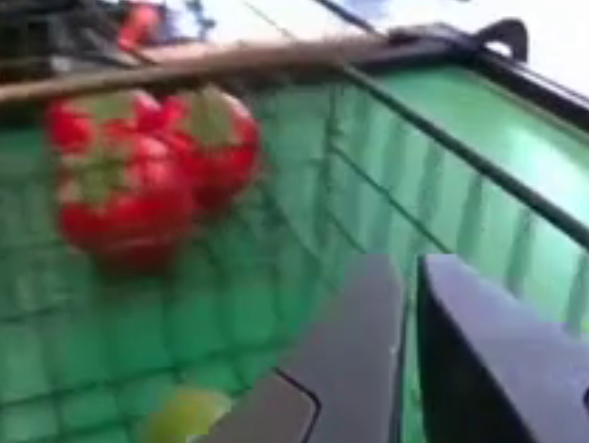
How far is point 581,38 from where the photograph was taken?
373.5 centimetres

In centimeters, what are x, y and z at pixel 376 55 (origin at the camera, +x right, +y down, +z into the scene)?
(7.3, -14.8, 80.2)

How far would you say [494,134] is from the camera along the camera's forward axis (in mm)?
655

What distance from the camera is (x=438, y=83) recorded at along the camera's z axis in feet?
2.502

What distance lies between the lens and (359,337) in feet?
0.270

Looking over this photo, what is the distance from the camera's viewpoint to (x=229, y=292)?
46.6 cm

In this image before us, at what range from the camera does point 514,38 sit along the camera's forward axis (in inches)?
31.47

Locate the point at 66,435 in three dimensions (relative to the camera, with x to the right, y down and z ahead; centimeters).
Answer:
(-8.9, 8.4, 37.3)

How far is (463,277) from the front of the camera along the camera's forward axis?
0.097 m

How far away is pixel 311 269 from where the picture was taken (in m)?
0.483

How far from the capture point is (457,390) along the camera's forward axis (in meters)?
0.085

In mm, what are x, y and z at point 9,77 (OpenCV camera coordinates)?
(-213, -109, 694)
